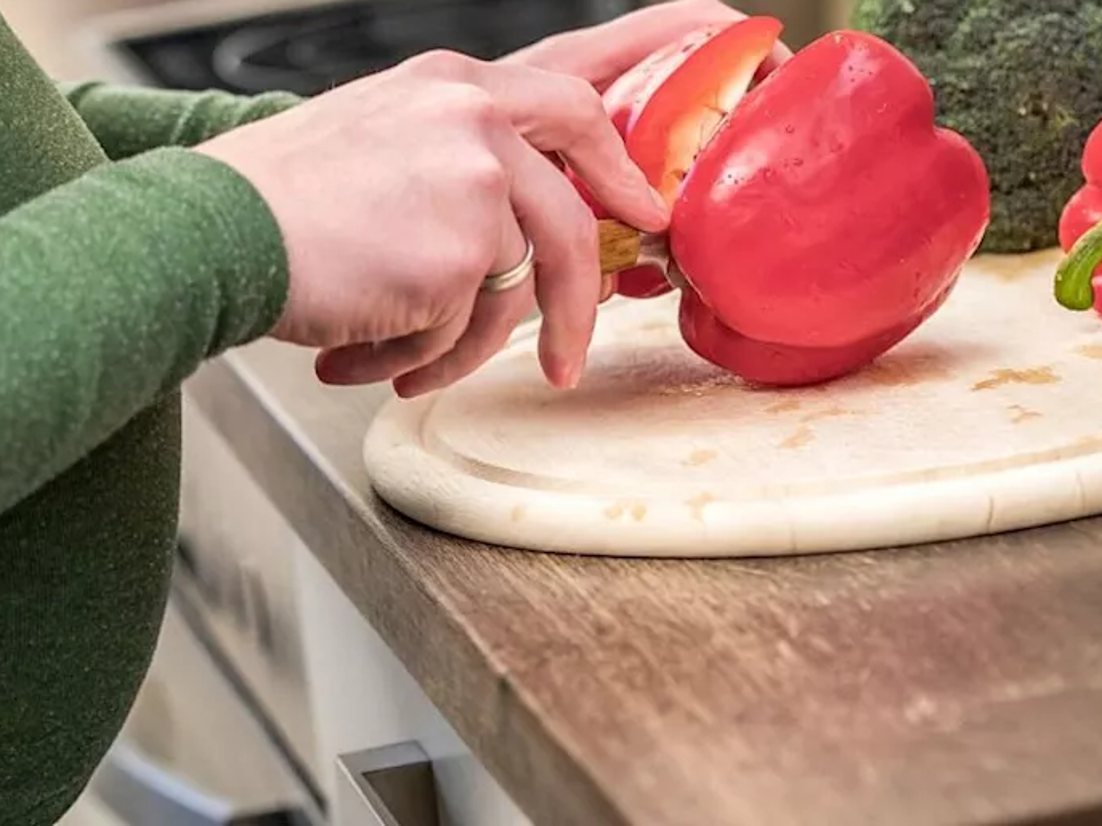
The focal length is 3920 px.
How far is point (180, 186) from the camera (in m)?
0.964
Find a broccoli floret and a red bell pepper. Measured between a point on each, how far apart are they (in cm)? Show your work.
Broccoli floret: pixel (1014, 68), depth: about 120.5 cm
Red bell pepper: pixel (806, 202), depth: about 109.4 cm
Difference across the image: about 9.0 cm
Depth difference = 120.5 - 109.4 = 11.1 cm
Distance = sqrt(difference across the image^2 + depth difference^2) = sqrt(9.0^2 + 11.1^2) = 14.3 cm
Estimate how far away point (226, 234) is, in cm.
96.3
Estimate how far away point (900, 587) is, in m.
0.992
